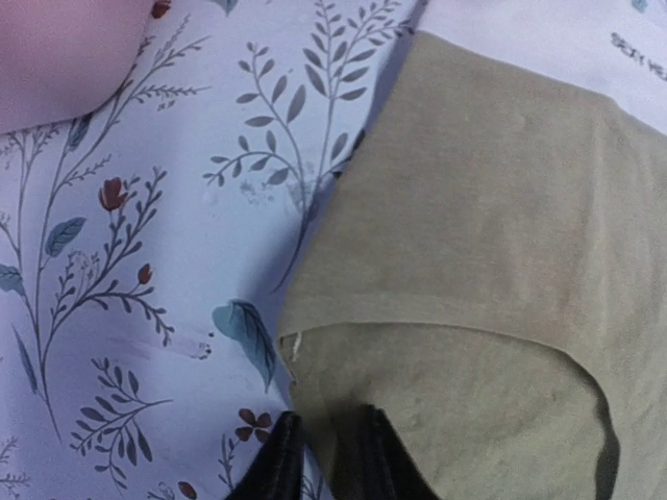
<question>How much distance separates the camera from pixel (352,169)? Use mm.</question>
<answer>About 101 mm from the camera.</answer>
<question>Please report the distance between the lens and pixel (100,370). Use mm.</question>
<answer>It's roughly 99 mm from the lens.</answer>
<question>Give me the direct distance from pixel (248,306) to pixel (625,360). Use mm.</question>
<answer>Around 131 mm, point to point.</answer>
